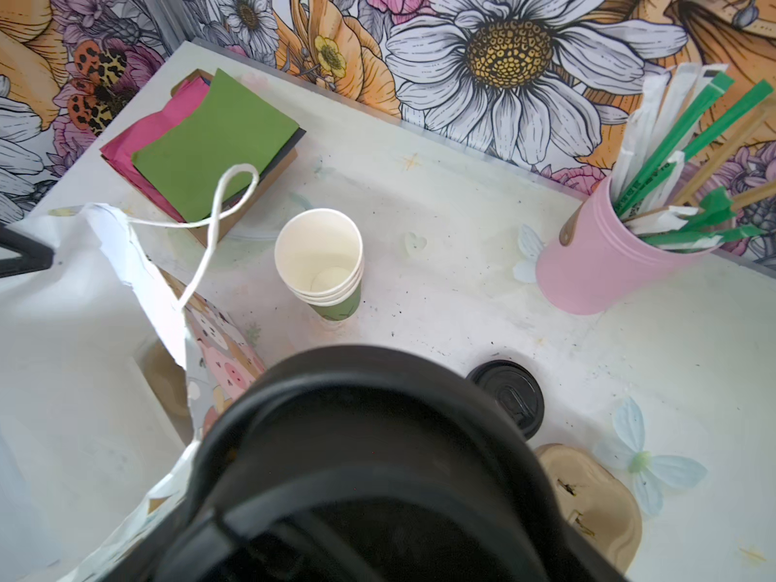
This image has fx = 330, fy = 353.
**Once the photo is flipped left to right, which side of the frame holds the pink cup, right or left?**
left

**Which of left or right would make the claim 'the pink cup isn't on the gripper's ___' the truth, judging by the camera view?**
left

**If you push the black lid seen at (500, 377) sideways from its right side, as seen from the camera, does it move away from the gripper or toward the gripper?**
toward the gripper

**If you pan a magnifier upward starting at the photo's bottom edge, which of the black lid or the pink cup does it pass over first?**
the black lid

